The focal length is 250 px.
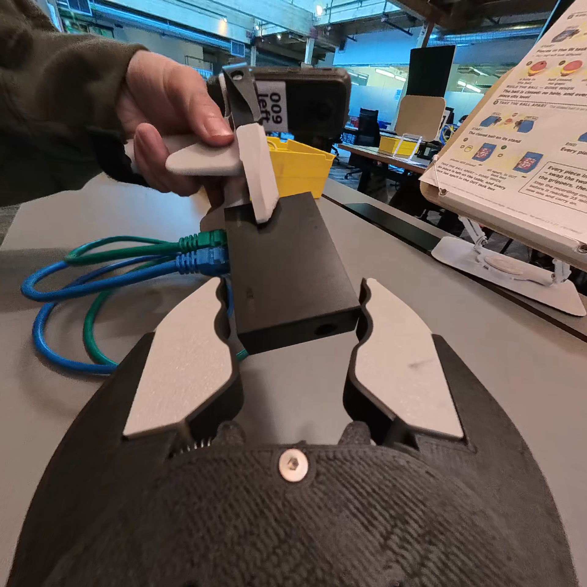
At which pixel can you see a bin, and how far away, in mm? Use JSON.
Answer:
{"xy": [301, 168], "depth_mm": 551}

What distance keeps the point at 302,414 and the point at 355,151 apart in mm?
2267

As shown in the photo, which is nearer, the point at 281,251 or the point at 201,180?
the point at 281,251

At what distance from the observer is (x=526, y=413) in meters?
0.213

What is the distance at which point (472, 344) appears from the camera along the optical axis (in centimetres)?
27.4

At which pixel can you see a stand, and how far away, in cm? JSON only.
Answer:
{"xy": [468, 258], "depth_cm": 46.2}

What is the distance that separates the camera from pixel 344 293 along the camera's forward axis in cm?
10.6

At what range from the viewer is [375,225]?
1.836 ft

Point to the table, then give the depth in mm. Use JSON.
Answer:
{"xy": [514, 361], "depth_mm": 263}

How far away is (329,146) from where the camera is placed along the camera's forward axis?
4017 mm

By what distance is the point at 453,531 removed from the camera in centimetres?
4.2

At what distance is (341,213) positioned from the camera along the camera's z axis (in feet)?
1.881

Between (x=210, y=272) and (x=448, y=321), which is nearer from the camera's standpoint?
(x=210, y=272)

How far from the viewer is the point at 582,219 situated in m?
0.285

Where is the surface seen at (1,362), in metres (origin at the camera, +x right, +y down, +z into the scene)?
(-0.210, 0.049, 0.177)

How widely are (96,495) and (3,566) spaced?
0.429 feet

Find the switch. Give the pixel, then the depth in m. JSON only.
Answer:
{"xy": [287, 270], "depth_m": 0.114}

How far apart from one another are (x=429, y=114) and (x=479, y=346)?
6.288 feet

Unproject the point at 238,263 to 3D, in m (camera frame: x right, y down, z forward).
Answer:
(-0.026, -0.014, 0.118)

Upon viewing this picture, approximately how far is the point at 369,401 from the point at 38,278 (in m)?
0.310

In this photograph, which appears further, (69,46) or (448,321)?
(448,321)
